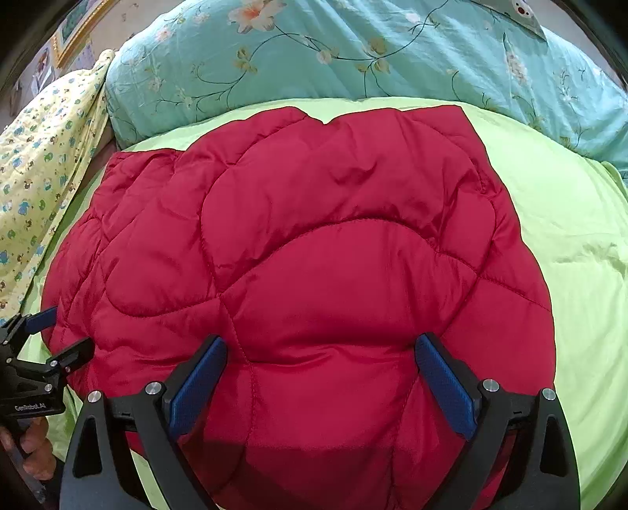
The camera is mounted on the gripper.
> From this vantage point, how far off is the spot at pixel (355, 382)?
approximately 9.7 cm
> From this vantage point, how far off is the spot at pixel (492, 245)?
approximately 11.2 cm
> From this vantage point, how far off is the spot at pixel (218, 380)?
approximately 9.8 cm
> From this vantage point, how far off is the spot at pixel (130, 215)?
approximately 15.2 cm
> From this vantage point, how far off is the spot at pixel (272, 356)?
approximately 10.6 cm
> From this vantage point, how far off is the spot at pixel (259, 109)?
approximately 41.0 cm
